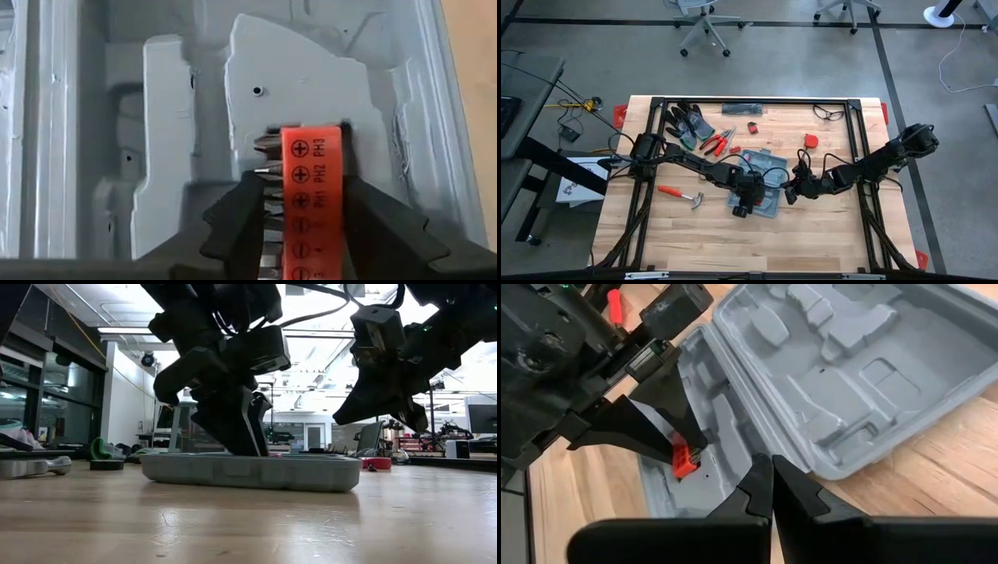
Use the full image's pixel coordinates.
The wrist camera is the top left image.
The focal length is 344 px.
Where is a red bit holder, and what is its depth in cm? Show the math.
Location: (309, 202)
Endpoints: (283, 211), (341, 211)
Size in pixels = 341 - 283 = 58 px
Actual size ≈ 1.5 cm
Depth = focal length · actual size / size in pixels = 344 · 1.5 / 58 = 8.9 cm
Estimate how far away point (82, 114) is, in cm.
10.5
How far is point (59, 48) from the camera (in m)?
0.11
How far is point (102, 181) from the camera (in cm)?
10.8
